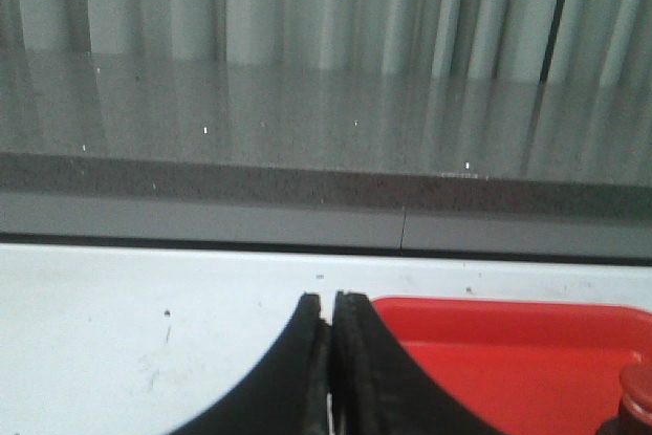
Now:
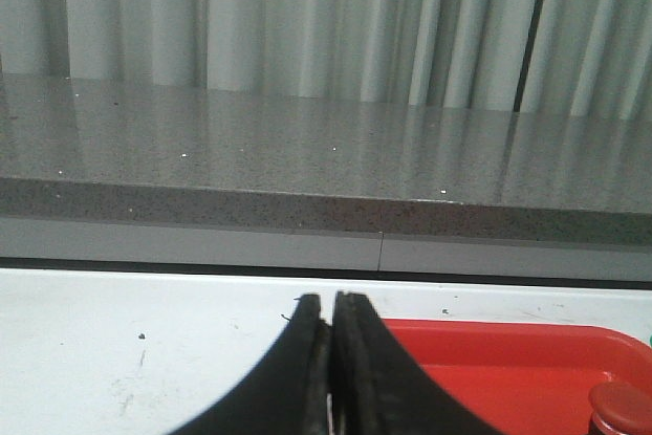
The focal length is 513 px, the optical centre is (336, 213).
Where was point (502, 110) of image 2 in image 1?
[528, 82]
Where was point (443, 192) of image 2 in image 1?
[467, 166]
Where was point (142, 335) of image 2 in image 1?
[167, 312]
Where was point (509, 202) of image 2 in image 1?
[535, 177]
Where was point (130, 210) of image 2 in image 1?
[154, 186]
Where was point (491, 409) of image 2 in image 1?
[516, 388]
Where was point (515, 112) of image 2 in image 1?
[541, 83]
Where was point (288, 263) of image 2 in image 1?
[310, 240]
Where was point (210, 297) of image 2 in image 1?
[233, 273]
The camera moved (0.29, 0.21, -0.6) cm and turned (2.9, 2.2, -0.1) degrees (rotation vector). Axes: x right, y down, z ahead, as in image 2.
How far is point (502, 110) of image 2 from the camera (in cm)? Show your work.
Same point in image 1: (528, 82)
Lens distortion: small
Corrected for the turn = (528, 82) rotated by (-2.9, -2.2, 0.1) degrees = (504, 111)
Parallax in x = 504 - 502 = 2 px, too small to triangulate
Depth ≈ 103.7 cm
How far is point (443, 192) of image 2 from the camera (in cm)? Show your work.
Same point in image 1: (467, 166)
Lens distortion: small
Corrected for the turn = (467, 166) rotated by (-2.9, -2.2, 0.1) degrees = (446, 193)
Parallax in x = 446 - 443 = 3 px, too small to triangulate
Depth ≈ 55.2 cm
